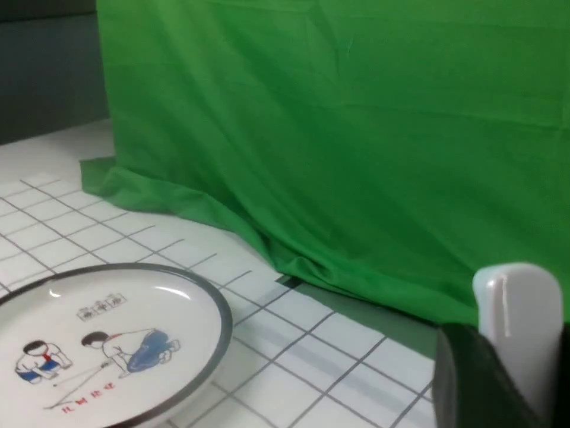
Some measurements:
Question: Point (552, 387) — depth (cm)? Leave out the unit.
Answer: 10.8

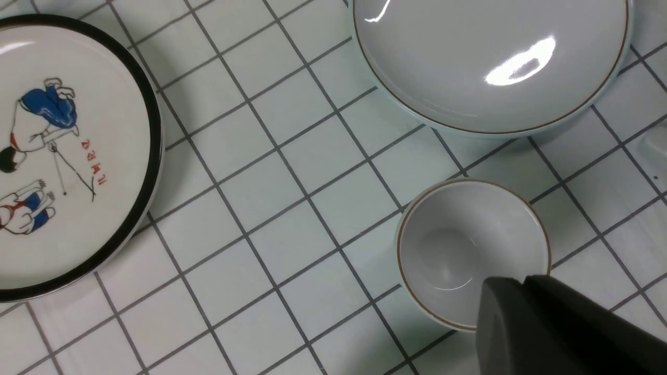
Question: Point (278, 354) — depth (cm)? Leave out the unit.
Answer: 29.0

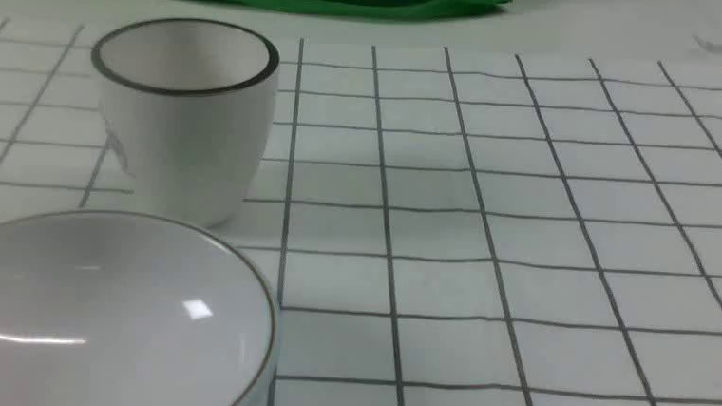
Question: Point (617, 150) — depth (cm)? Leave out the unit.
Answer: 49.4

